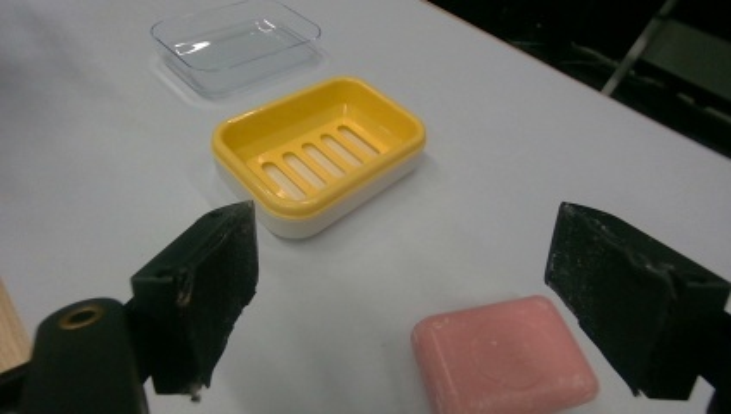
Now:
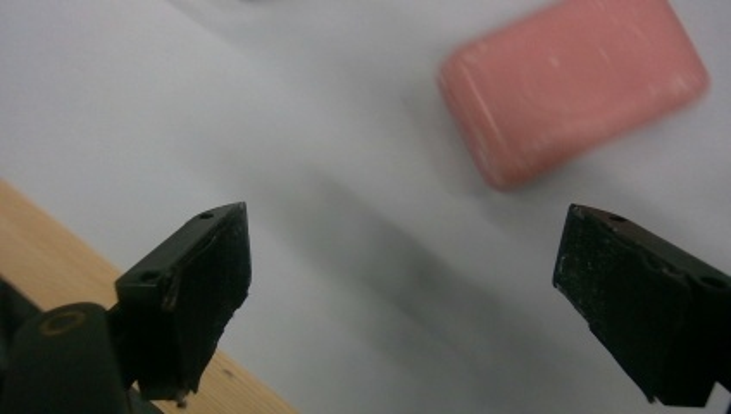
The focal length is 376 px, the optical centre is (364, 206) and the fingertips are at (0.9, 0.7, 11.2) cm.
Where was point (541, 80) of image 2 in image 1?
[485, 354]
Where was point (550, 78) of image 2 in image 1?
[492, 354]
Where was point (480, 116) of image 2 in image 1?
[441, 371]
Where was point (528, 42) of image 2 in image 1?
[477, 324]
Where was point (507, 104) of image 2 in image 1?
[461, 366]
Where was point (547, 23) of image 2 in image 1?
[490, 315]
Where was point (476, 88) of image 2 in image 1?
[440, 349]
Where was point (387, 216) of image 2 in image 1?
out of view
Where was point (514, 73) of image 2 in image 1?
[467, 344]
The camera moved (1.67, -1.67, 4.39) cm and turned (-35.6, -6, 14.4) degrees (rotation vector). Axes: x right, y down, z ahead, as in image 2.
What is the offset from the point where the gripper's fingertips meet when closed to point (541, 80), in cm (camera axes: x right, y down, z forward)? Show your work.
Same point in image 1: (485, 354)
Lens distortion: small
With the camera's turn undone = (485, 354) rotated by (35.6, 6, -14.4) degrees = (532, 73)
Parallax in x = 532 − 541 = -9 px, too small to triangulate
Estimated depth ≈ 12.4 cm
Right of the camera = (x − centre x) × depth ÷ focal length = (541 − 364) × 12.4 ÷ 376 = 5.8 cm
Down from the camera = (y − centre y) × depth ÷ focal length = (80 − 206) × 12.4 ÷ 376 = -4.2 cm
Offset = (right, down, depth) − fingertips = (5.8, -4.2, 12.4) − (0.9, 0.7, 11.2) = (4.9, -4.9, 1.2) cm
Between the fingers? no
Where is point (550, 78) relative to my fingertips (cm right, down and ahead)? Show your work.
Same point in image 1: (492, 354)
Lens distortion: small, but there's too little parallax to triangulate reliably
Estimated depth ≈ 12.3 cm
Right of the camera = (x − centre x) × depth ÷ focal length = (550 − 364) × 12.3 ÷ 376 = 6.1 cm
Down from the camera = (y − centre y) × depth ÷ focal length = (78 − 206) × 12.3 ÷ 376 = -4.2 cm
Offset = (right, down, depth) − fingertips = (6.1, -4.2, 12.3) − (0.9, 0.7, 11.2) = (5.2, -4.9, 1.1) cm
Between the fingers? no
